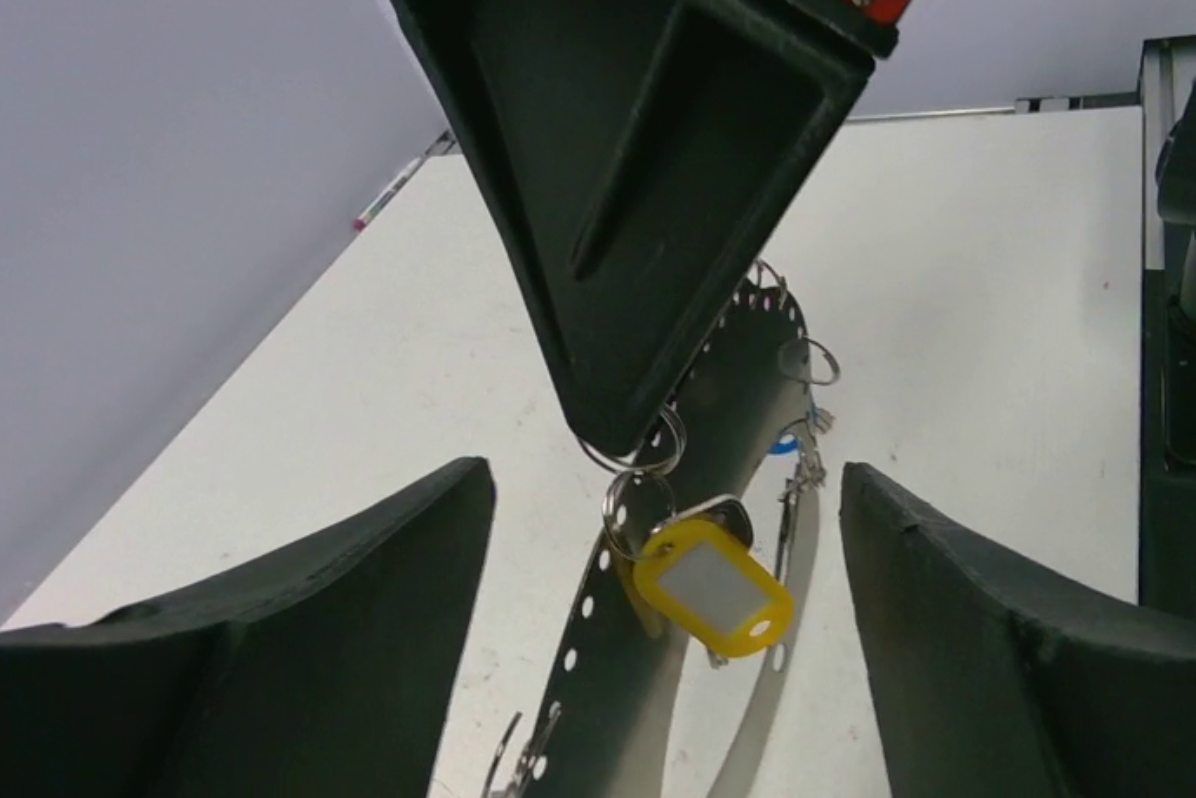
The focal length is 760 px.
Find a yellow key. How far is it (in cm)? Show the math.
Position in the image: (706, 585)
Edges: (683, 626), (745, 549)
Span in the image = √((745 - 683)² + (626 - 549)²) = 99 px
Physical span ≈ 2.0 cm
Depth = focal length × physical span / span in the image = 760 × 2.0 / 99 = 15.4 cm
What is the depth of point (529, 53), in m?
0.109
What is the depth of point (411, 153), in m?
0.877
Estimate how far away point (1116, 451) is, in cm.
37.6
